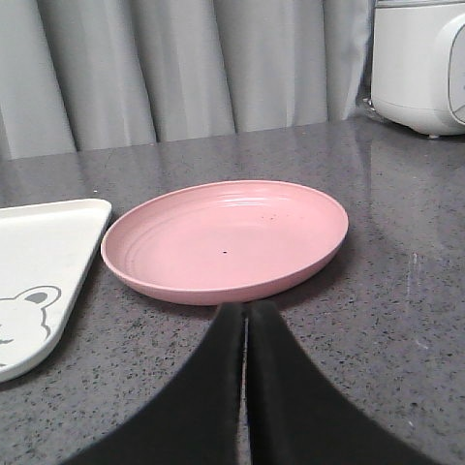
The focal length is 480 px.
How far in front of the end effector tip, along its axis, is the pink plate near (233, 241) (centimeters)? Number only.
27.6
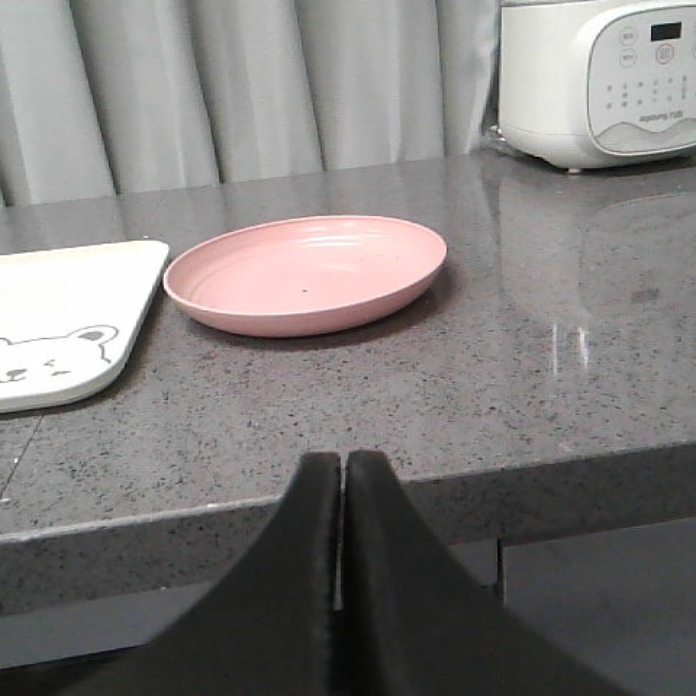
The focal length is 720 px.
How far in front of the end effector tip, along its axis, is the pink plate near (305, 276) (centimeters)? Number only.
41.2
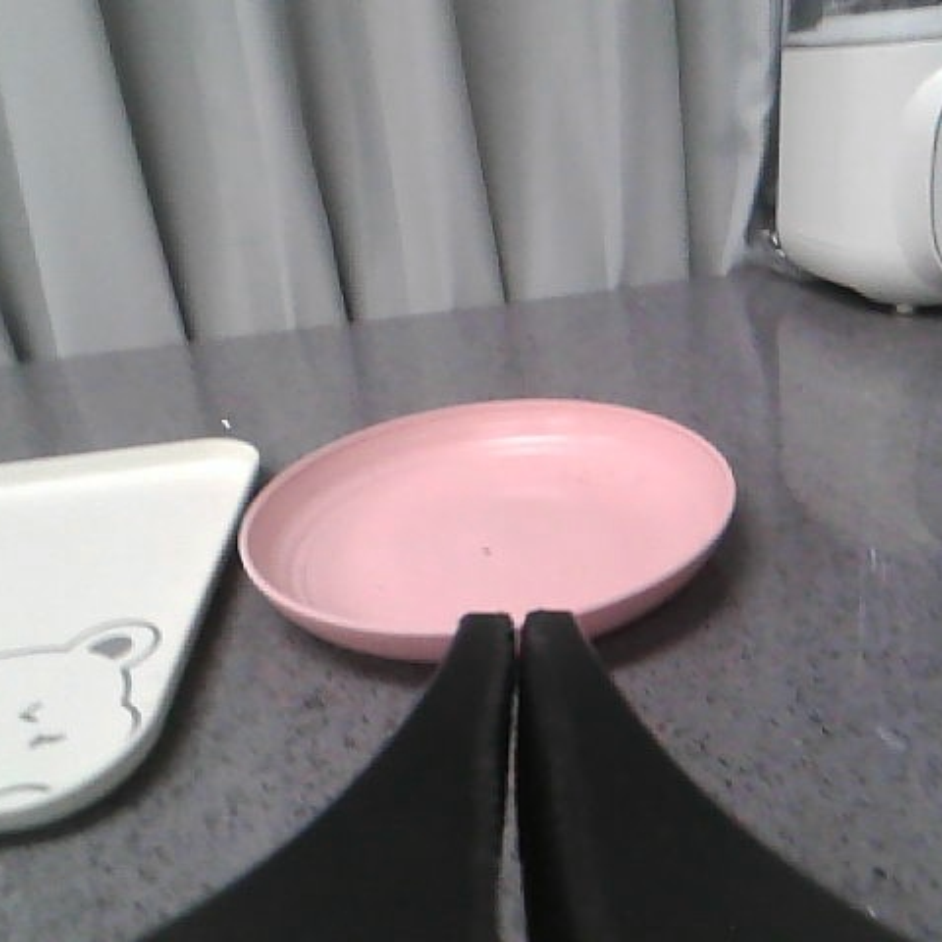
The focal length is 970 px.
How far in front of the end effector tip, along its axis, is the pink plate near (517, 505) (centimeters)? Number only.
29.1
